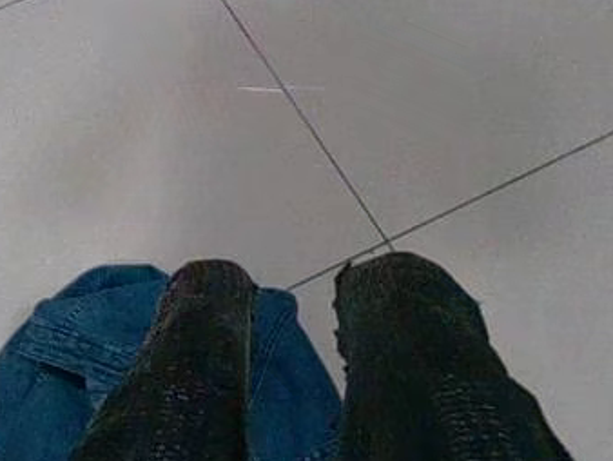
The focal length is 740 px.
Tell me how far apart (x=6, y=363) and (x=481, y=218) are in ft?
1.785

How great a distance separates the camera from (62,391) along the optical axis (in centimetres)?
71.8

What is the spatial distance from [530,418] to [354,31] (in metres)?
0.948

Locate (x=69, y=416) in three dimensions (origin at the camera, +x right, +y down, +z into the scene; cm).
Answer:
(-23.2, 18.3, 70.5)

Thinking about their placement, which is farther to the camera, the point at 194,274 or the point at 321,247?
the point at 321,247

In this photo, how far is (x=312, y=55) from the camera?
3.149 feet

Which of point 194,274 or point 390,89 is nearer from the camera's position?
point 194,274

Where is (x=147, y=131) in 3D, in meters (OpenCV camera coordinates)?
(-0.200, -0.125, 0.912)

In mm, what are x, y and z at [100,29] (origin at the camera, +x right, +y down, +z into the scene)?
(-284, -277, 990)

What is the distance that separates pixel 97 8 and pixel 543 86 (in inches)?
23.86

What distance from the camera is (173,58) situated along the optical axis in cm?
96.4

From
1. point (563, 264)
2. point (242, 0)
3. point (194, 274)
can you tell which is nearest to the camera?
point (194, 274)

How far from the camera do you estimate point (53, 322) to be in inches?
28.06

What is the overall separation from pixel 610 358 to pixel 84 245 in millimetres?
580

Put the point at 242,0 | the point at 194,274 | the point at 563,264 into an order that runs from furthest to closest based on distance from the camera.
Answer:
1. the point at 242,0
2. the point at 563,264
3. the point at 194,274

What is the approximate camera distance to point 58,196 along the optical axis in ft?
2.857

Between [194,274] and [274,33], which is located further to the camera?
[274,33]

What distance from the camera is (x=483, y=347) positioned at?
0.077 meters

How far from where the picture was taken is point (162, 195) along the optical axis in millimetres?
872

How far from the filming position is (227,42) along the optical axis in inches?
38.33

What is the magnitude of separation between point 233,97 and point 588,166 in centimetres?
43.3

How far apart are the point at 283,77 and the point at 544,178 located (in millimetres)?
340

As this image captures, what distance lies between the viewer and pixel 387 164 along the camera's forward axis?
0.886m
